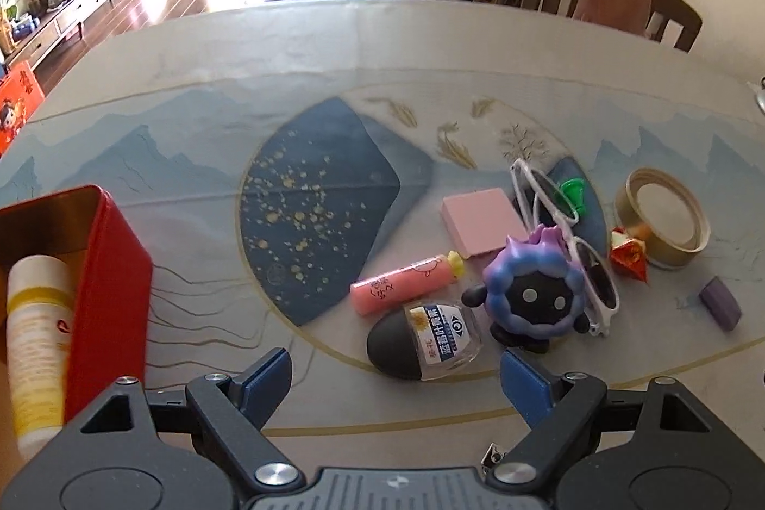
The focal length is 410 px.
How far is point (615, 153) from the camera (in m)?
0.30
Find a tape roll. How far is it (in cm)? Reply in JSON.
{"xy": [665, 221], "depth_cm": 23.7}
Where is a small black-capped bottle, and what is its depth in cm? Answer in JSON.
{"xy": [426, 341], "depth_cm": 18.5}
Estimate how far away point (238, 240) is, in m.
0.23
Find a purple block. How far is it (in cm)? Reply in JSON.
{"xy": [719, 311], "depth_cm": 21.2}
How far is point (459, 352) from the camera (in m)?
0.18
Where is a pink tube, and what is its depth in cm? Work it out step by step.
Location: (404, 284)
Edge pixels: (352, 304), (465, 266)
Apparent span = √((465 − 352)² + (304 − 266)²) = 119 px
Real span ≈ 6.2 cm
Distance = focal length × real span ÷ apparent span = 410 × 6.2 ÷ 119 = 21.4 cm
